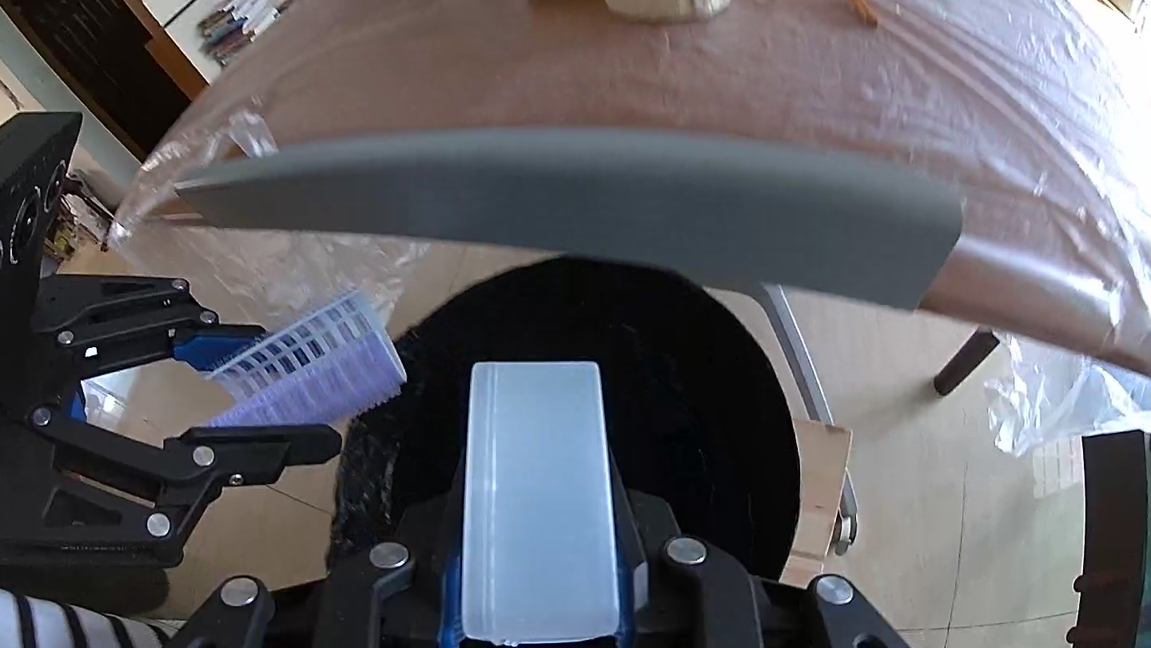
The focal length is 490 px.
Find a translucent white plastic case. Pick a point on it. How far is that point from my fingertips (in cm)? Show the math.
Where the fingertips would meet: pixel (542, 482), depth ≈ 12.9 cm
Translucent white plastic case: pixel (535, 493), depth ≈ 8.7 cm
Ahead = object depth - fingertip depth = 8.7 - 12.9 = -4.2 cm
Right of the fingertips ≈ -0.2 cm
Down from the fingertips ≈ -1.0 cm
Distance = sqrt(ahead^2 + right^2 + down^2) = sqrt((-4.2)^2 + (-0.2)^2 + (-1.0)^2) = 4.3 cm
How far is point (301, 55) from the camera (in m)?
0.263
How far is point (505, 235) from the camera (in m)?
0.140
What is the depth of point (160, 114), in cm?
216.7
